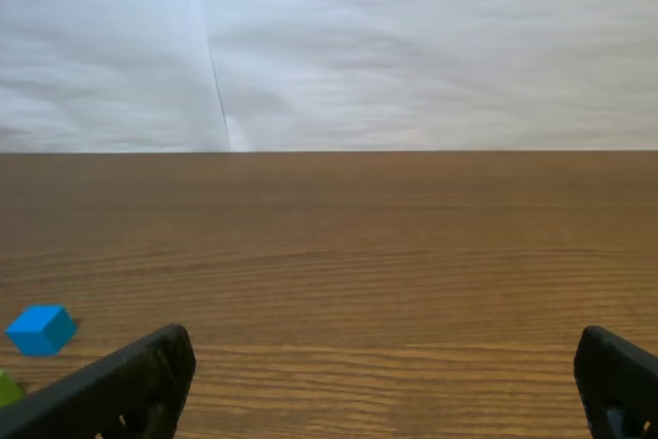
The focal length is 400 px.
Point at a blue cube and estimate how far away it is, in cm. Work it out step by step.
Pixel: (39, 329)
Edge pixels: (24, 311), (61, 348)
Span in the image = √((61 - 24)² + (348 - 311)²) = 52 px
True span ≈ 4.0 cm
Depth = focal length · true span / span in the image = 400 · 4.0 / 52 = 30.8 cm
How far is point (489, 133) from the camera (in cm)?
62.0
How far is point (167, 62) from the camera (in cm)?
56.0
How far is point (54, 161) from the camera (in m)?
0.606
